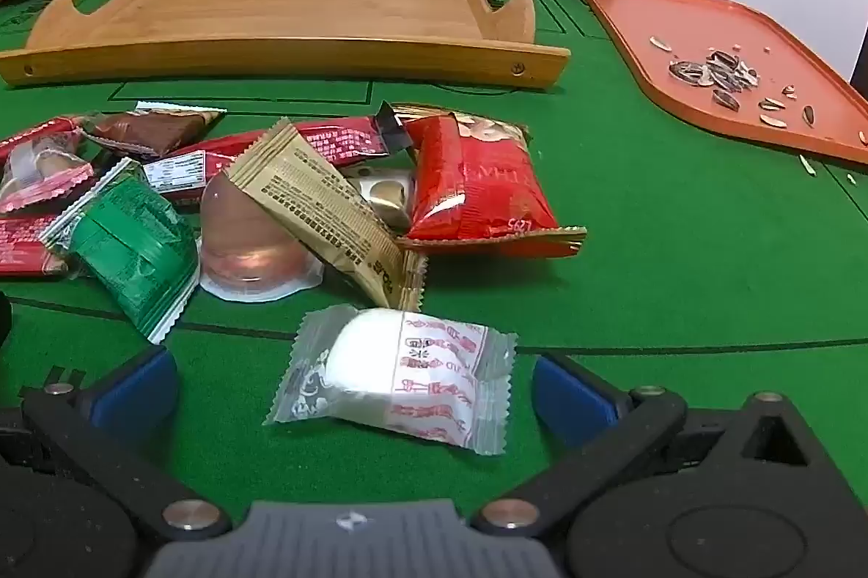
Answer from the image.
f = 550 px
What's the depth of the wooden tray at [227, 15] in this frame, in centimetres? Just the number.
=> 39.0
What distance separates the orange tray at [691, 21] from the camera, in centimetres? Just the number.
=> 45.6
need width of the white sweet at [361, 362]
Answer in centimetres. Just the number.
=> 1.8
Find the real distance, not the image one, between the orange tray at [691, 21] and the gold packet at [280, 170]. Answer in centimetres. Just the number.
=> 50.3
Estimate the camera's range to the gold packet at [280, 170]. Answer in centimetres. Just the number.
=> 17.7
